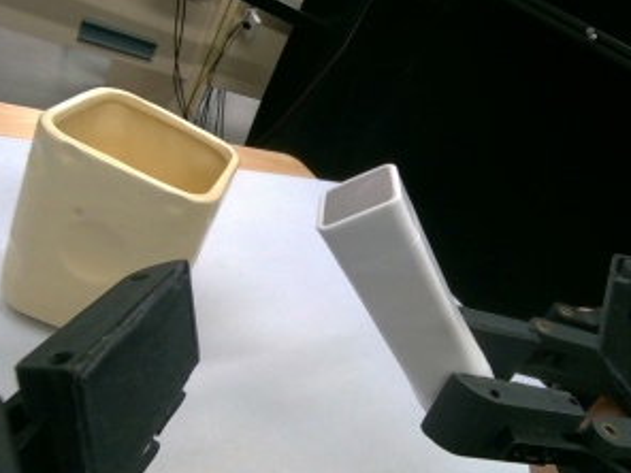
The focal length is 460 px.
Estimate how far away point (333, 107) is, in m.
1.499
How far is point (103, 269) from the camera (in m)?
0.219
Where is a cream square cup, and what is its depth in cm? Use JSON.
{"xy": [128, 175], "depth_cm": 19.6}
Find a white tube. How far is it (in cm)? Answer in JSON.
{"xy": [369, 229], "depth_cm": 10.1}
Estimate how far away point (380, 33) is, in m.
1.397
